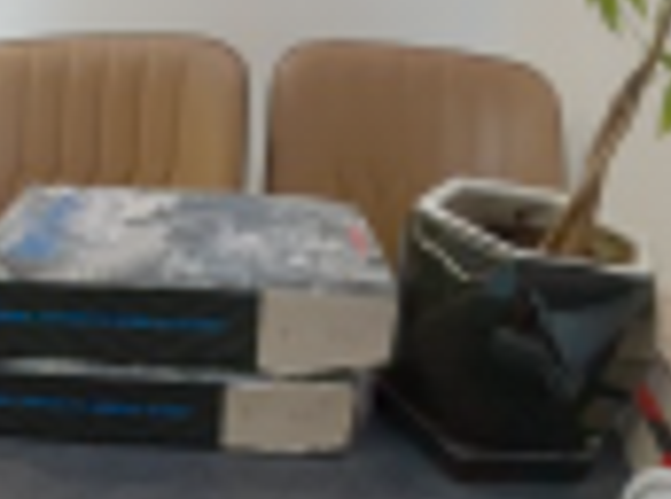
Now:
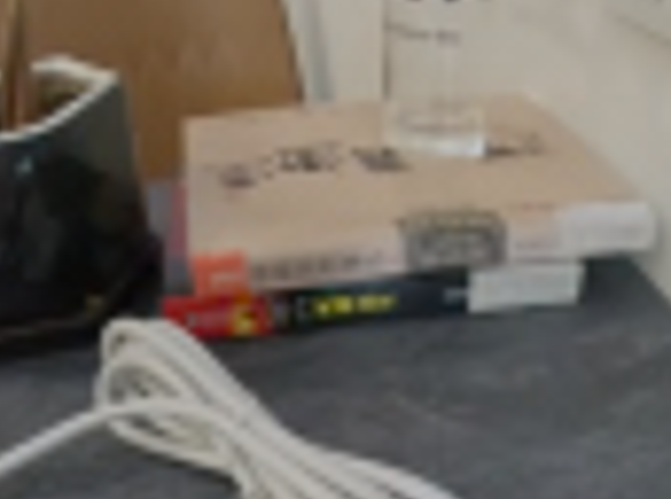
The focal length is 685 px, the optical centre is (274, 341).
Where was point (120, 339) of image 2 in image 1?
[652, 486]
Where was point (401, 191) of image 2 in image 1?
out of view
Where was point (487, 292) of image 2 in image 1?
out of view
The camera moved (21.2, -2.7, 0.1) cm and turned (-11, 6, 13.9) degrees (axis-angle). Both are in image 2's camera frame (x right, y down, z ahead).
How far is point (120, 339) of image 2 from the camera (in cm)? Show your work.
Same point in image 1: (652, 486)
Lens distortion: too large to triangulate
Depth ≈ 28.7 cm
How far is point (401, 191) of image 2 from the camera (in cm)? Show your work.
Same point in image 1: out of view, so can't triangulate
Depth ≈ 33.4 cm
